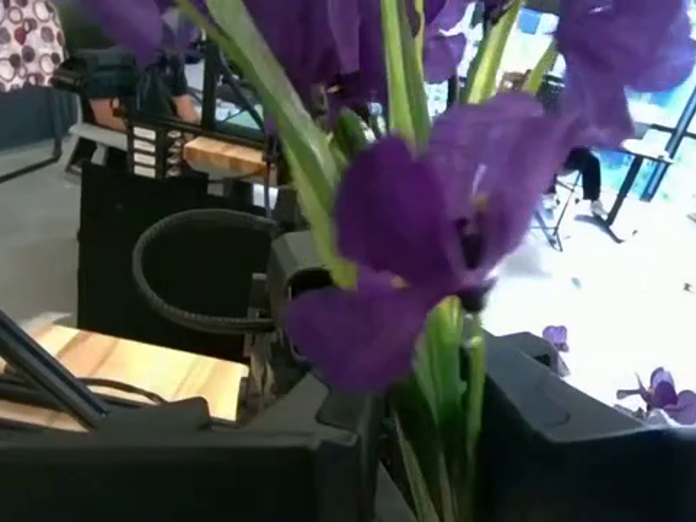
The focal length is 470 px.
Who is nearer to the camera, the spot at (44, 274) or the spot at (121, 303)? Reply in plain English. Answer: The spot at (121, 303) is in front.
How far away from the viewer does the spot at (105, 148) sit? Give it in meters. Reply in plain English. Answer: Estimated at 1.56 m.
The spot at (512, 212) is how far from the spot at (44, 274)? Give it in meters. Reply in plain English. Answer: Straight line: 2.48 m.
